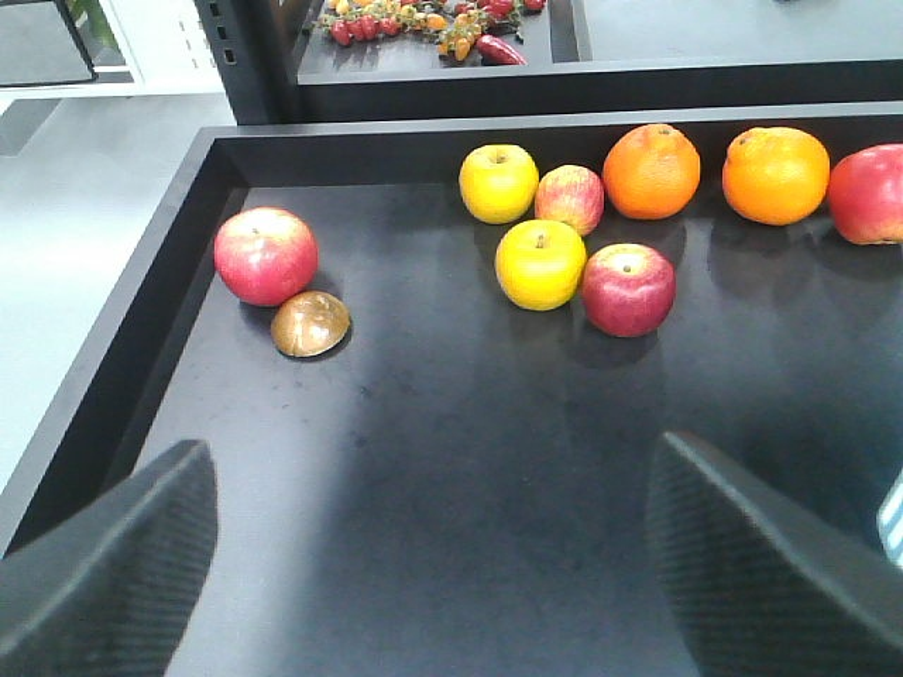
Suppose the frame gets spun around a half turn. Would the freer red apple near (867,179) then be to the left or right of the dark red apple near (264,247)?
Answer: Left.
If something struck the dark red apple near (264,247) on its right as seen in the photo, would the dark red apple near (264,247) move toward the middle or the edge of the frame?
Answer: The edge.
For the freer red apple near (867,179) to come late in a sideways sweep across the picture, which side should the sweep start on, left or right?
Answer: Left.
